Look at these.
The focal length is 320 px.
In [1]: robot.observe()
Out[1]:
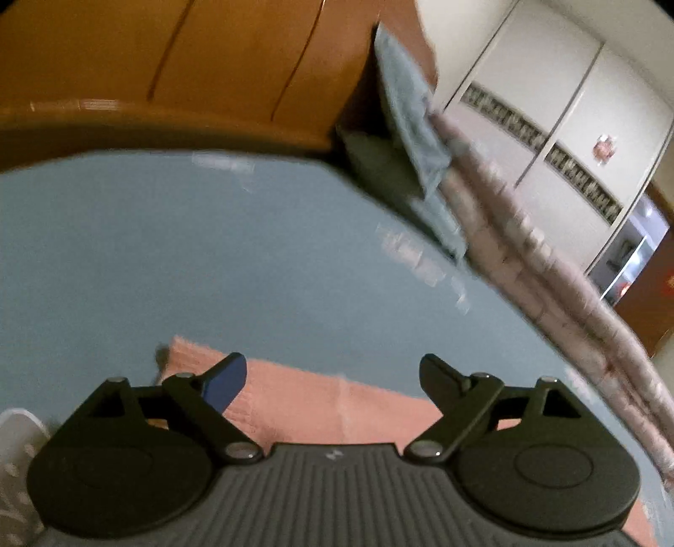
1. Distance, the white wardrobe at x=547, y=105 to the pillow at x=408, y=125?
about 1886 millimeters
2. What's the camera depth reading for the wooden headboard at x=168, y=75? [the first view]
about 281 millimeters
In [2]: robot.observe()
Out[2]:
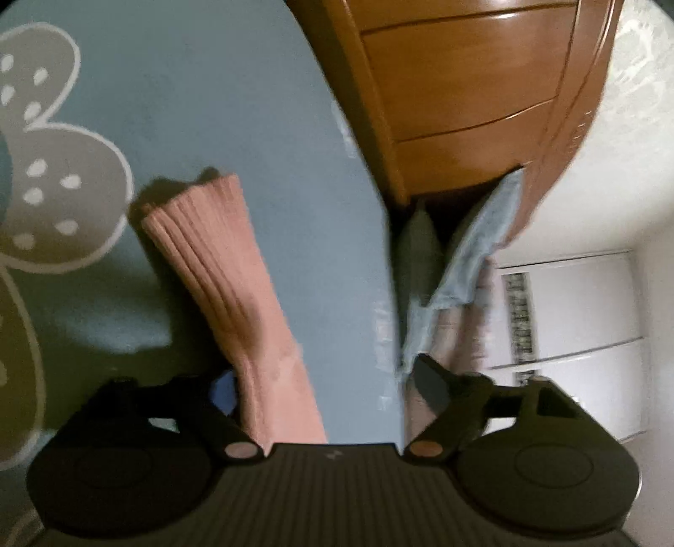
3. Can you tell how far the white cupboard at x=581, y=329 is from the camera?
about 1843 millimeters
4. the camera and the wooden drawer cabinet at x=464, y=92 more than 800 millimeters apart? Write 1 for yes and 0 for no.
0
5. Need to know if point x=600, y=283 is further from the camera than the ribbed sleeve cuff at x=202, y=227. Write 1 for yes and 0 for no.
1
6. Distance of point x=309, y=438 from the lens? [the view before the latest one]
about 172 millimeters
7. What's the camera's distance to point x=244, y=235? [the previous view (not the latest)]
about 318 millimeters
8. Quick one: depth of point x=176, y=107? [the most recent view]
about 124 millimeters
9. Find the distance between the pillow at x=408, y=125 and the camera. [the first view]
about 633 millimeters
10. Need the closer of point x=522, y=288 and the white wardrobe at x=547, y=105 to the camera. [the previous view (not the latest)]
point x=522, y=288
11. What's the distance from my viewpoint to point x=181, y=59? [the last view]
about 123 millimeters
